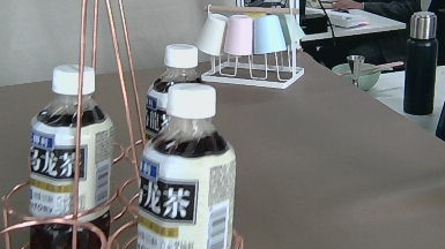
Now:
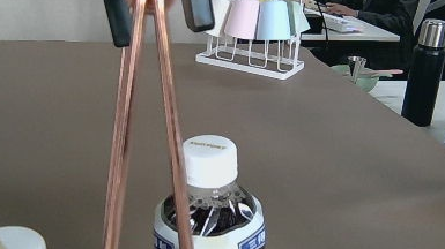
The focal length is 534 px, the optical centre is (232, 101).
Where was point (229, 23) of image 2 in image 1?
[227, 42]
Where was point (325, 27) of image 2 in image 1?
[330, 24]
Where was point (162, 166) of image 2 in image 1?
hidden
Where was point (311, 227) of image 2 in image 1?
[304, 230]
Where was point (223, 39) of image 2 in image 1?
[225, 56]
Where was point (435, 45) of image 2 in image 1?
[425, 37]
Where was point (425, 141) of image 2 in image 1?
[417, 134]
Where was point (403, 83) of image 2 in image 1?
[404, 75]
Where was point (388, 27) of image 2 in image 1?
[396, 14]
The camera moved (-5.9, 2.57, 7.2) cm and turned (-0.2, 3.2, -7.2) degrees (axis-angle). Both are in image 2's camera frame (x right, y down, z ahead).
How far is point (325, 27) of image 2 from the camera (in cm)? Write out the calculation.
Same point in image 1: (330, 24)
Lens distortion: small
Corrected for the turn = (330, 24) rotated by (0.2, -3.2, 7.2) degrees = (308, 34)
Shift in x = 308 - 325 = -17 px
Pixels from centre = 308 - 232 = 76 px
Depth = (focal length * move right - pixels from centre * move ahead) / shift = (534 * (-5.9) - 76 * 7.2) / (-17) = (-3150.6 - 547.2) / (-17) = -3697.8 / (-17) = 217.5 cm
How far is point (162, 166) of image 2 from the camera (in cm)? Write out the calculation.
Same point in image 1: hidden, so can't triangulate
Estimated depth ~ 73.0 cm
